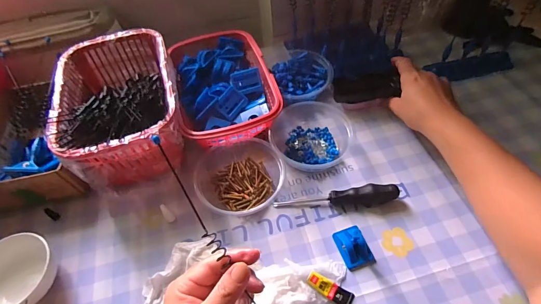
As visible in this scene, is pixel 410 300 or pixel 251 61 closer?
pixel 410 300

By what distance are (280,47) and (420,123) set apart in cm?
32.3

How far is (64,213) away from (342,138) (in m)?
0.413

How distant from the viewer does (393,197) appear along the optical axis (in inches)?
15.84

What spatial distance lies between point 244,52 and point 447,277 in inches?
17.00

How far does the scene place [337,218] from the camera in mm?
405

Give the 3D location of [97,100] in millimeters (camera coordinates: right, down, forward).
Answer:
(-234, -70, 423)

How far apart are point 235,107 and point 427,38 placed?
39.9 cm

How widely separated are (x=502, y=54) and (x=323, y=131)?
1.147 ft

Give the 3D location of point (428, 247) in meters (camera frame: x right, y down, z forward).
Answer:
(0.189, 0.114, 0.374)

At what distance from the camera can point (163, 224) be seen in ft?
1.361

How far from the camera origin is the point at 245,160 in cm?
44.8

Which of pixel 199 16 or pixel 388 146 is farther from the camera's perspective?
pixel 199 16

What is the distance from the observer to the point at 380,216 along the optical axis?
0.402 metres

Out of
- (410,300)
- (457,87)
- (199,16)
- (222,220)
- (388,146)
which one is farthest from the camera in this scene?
(199,16)

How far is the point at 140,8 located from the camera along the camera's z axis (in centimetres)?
62.9

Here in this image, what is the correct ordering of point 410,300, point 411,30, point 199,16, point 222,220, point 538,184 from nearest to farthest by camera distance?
point 538,184, point 410,300, point 222,220, point 411,30, point 199,16

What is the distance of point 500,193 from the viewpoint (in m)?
0.320

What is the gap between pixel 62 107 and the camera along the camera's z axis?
414mm

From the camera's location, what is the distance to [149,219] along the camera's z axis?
16.45 inches

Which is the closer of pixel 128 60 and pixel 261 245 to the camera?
pixel 261 245

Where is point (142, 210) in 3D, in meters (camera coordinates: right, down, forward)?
(-0.173, 0.079, 0.423)

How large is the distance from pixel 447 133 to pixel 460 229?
119 millimetres
